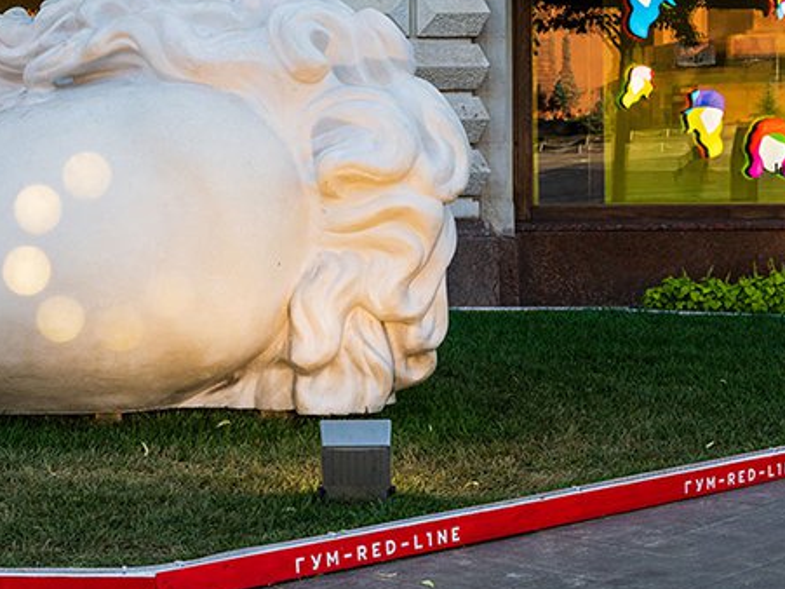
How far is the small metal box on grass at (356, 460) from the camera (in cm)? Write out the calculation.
Edge pixels: (356, 418), (356, 502)
True size ≈ 29.4 cm
Apparent size = 502 - 418 = 84 px
Focal length ≈ 1630 px
Distance from the camera = focal length · true size / apparent size = 1630 · 29.4 / 84 = 570.5 cm
